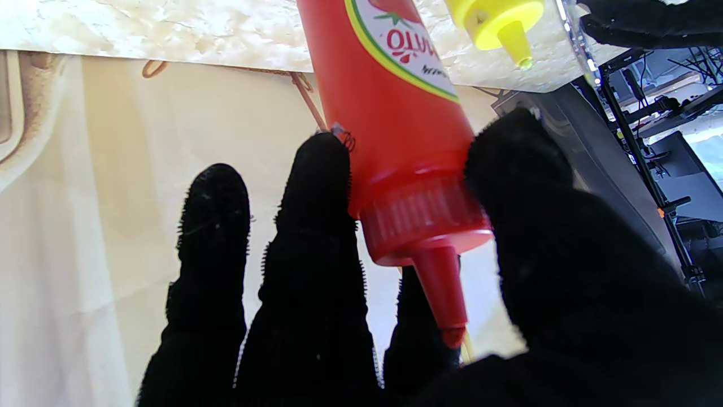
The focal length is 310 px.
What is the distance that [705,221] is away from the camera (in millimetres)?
910

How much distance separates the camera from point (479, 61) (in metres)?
0.511

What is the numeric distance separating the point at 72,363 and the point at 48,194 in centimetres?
11.1

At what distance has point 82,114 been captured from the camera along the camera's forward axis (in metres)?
0.245

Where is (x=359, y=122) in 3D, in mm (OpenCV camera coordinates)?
(3, -24, 91)

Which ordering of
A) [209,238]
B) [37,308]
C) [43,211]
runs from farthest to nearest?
[43,211], [37,308], [209,238]

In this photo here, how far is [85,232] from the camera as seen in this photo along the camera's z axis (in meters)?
0.201

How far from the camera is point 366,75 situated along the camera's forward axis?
3.68 inches

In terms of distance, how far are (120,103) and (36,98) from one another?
0.180 ft

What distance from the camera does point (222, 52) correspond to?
31.8cm

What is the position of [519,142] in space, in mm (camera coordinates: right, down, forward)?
(37, -13, 67)

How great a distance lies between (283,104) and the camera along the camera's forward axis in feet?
1.162

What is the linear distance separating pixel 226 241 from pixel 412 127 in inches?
2.29

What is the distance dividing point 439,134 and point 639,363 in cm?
6.2

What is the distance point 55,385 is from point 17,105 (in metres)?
0.206

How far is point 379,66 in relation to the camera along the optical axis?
0.305 ft

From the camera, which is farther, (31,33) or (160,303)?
(31,33)

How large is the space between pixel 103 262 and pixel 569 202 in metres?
0.248

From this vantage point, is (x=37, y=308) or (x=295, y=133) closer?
(x=37, y=308)

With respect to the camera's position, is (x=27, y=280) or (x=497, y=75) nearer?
(x=27, y=280)

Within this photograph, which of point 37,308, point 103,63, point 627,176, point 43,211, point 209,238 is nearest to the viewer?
point 209,238

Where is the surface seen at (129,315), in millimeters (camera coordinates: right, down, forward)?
(-139, 71, 193)

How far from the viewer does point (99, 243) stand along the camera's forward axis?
20.1cm
